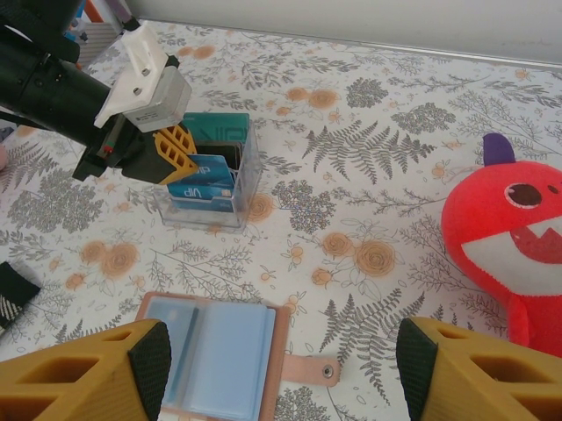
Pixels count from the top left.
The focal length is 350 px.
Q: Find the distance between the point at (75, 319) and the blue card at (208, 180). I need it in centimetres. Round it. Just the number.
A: 21
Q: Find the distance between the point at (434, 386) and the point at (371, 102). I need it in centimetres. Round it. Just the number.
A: 44
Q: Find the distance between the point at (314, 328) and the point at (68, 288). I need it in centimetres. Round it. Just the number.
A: 29
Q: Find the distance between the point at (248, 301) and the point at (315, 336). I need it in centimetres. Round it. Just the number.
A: 8
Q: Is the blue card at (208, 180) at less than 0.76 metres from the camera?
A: Yes.
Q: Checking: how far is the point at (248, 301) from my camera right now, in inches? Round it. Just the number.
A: 14
